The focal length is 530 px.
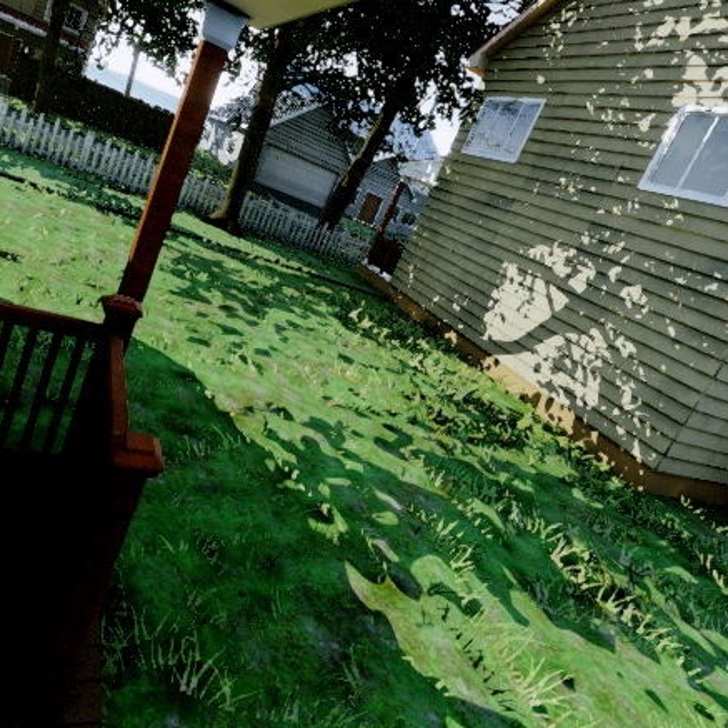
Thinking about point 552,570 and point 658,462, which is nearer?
point 552,570

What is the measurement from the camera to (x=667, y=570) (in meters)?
6.14

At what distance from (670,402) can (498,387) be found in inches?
110

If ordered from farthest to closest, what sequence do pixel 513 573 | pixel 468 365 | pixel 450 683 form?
pixel 468 365 → pixel 513 573 → pixel 450 683

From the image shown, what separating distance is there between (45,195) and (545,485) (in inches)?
369

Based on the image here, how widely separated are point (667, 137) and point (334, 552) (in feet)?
28.2

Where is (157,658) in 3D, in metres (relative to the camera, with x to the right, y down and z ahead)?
(-0.98, 1.36, 2.59)

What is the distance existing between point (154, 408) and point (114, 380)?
2538mm

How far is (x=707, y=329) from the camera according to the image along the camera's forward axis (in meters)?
7.82

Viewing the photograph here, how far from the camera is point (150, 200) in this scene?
2606 millimetres

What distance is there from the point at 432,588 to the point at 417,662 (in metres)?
0.66

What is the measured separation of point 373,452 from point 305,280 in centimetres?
715

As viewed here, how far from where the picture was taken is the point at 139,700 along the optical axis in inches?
93.9

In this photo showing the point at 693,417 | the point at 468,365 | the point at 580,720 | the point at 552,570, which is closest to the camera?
the point at 580,720

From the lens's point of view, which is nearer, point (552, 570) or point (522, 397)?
point (552, 570)

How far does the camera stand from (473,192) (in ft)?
40.1

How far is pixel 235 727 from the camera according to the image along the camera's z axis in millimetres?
2498

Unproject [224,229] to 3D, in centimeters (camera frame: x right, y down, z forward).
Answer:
(-377, -364, 1365)

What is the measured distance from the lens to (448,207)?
12.9 m

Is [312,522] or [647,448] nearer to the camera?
[312,522]

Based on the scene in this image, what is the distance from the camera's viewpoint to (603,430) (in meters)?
8.80

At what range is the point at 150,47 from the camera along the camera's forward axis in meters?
21.5

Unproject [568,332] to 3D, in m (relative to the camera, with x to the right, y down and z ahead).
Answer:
(3.50, -0.61, 9.59)
